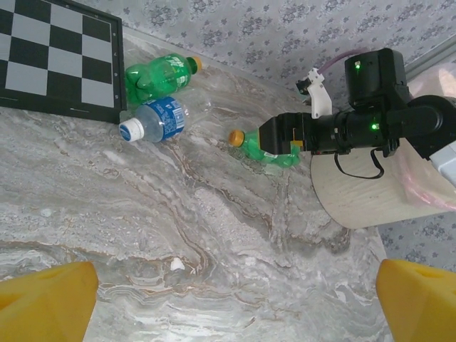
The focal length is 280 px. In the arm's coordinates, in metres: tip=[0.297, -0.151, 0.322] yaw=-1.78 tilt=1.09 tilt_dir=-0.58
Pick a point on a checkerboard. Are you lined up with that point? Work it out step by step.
Checkerboard: pixel (62, 56)
Going straight down, the gripper lands at: (80, 314)
Offset right in the picture ≈ -0.109 m
Offset up in the picture ≈ 0.306 m
Picture right, in the arm's axes = (cos(yaw), sin(yaw)) = (cos(-1.78), sin(-1.78)) = (-0.208, -0.978)
Picture up, in the arm's axes = (-sin(yaw), cos(yaw)) = (0.978, -0.208)
Move = offset right × picture right + offset up × picture up = -0.109 × (-0.208, -0.978) + 0.306 × (0.978, -0.208) = (0.322, 0.043) m
Target = tip + move = (0.297, -0.151) + (0.322, 0.043) = (0.619, -0.108) m
Length of the move = √(0.322² + 0.043²) = 0.325 m
Lined up (within 0.02 m)? 0.325 ≥ 0.02, so no
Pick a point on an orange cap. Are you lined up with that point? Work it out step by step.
Orange cap: pixel (236, 135)
Going straight down, the gripper lands at: (80, 314)
Offset right in the picture ≈ 0.179 m
Offset up in the picture ≈ 0.296 m
Picture right, in the arm's axes = (cos(yaw), sin(yaw)) = (cos(-1.78), sin(-1.78)) = (-0.208, -0.978)
Picture up, in the arm's axes = (-sin(yaw), cos(yaw)) = (0.978, -0.208)
Move = offset right × picture right + offset up × picture up = 0.179 × (-0.208, -0.978) + 0.296 × (0.978, -0.208) = (0.252, -0.237) m
Target = tip + move = (0.297, -0.151) + (0.252, -0.237) = (0.549, -0.388) m
Length of the move = √(0.252² + (-0.237)²) = 0.346 m
Lined up (within 0.02 m)? 0.346 ≥ 0.02, so no
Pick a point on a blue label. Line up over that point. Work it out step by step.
Blue label: pixel (169, 112)
Going straight down, the gripper lands at: (80, 314)
Offset right in the picture ≈ 0.044 m
Offset up in the picture ≈ 0.267 m
Picture right, in the arm's axes = (cos(yaw), sin(yaw)) = (cos(-1.78), sin(-1.78)) = (-0.208, -0.978)
Picture up, in the arm's axes = (-sin(yaw), cos(yaw)) = (0.978, -0.208)
Move = offset right × picture right + offset up × picture up = 0.044 × (-0.208, -0.978) + 0.267 × (0.978, -0.208) = (0.252, -0.099) m
Target = tip + move = (0.297, -0.151) + (0.252, -0.099) = (0.549, -0.250) m
Length of the move = √(0.252² + (-0.099)²) = 0.271 m
Lined up before the move (within 0.02 m)? 0.271 ≥ 0.02, so no
